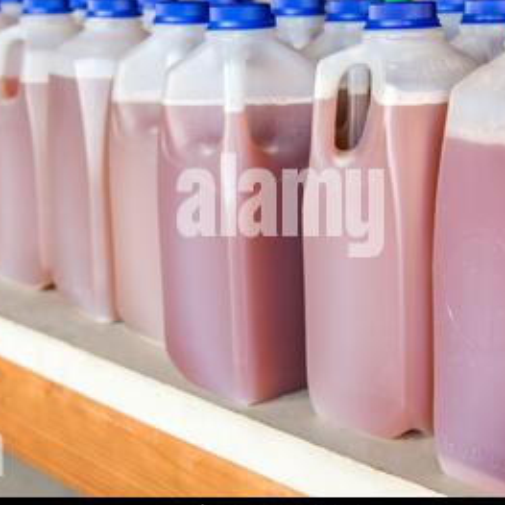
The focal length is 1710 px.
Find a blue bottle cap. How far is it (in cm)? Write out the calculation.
Pixel: (402, 16)
Edges: (367, 18), (436, 14)
Span in the image = √((436 - 367)² + (18 - 14)²) = 69 px
True span ≈ 3.8 cm
Depth = focal length · true span / span in the image = 1710 · 3.8 / 69 = 94.2 cm
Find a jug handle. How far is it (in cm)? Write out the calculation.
Pixel: (331, 95)
Edges: (312, 154), (358, 45)
Span in the image = √((358 - 312)² + (154 - 45)²) = 118 px
True span ≈ 6.6 cm
Depth = focal length · true span / span in the image = 1710 · 6.6 / 118 = 95.6 cm
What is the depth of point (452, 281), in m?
0.892
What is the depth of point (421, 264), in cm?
93.4
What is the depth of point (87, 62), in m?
1.142
